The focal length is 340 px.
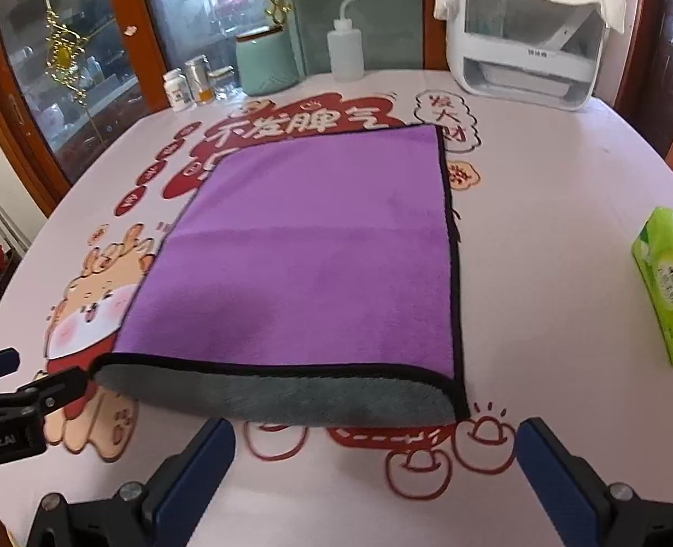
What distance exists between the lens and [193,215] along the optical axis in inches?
13.65

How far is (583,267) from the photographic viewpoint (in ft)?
0.773

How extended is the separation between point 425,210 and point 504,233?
0.245 ft

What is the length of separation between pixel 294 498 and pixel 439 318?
0.504 ft

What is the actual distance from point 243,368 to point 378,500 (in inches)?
4.57

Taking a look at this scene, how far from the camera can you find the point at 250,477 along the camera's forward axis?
0.580 feet

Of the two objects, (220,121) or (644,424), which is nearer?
(644,424)

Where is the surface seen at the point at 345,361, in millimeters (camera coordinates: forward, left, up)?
(214, -5, -57)

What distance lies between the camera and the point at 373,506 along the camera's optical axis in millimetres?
156

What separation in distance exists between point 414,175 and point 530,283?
16.2 cm

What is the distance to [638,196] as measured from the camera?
0.290 metres

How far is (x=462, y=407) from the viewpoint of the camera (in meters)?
0.169

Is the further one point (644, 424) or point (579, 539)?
point (644, 424)

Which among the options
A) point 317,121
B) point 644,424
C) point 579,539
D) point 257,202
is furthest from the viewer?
point 317,121

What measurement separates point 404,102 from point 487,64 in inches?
6.33

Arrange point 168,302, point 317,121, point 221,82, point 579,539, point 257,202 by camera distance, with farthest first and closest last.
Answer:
point 221,82 > point 317,121 > point 257,202 > point 168,302 > point 579,539

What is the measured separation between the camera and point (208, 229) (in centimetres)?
32.4

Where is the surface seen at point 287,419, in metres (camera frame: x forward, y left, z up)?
(0.189, 0.032, -0.088)

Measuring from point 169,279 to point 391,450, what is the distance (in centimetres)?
24.6

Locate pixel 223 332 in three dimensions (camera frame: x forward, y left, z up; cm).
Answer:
(24.4, 8.7, -4.3)

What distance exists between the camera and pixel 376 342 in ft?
0.719

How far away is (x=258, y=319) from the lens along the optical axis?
0.246 m
